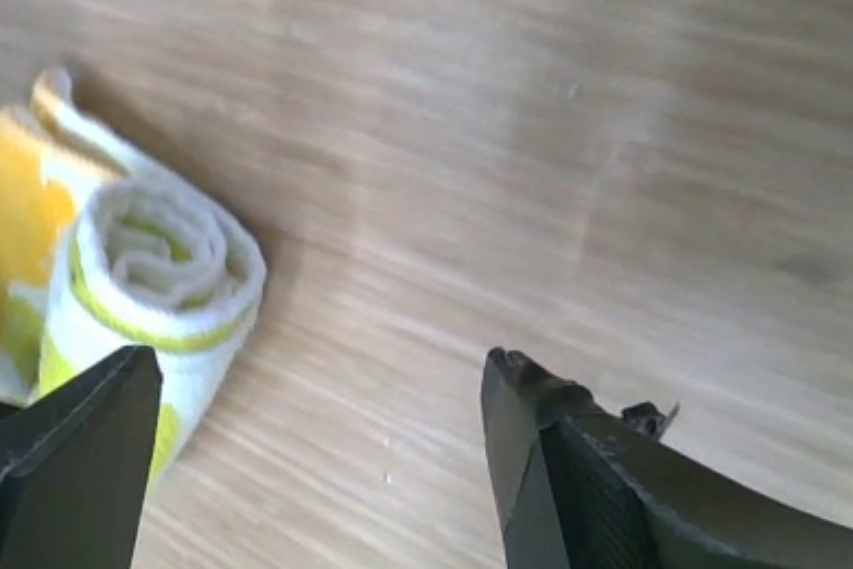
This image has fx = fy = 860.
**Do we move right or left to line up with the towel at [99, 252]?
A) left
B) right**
A) left

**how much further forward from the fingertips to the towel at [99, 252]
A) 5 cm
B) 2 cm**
A) 5 cm

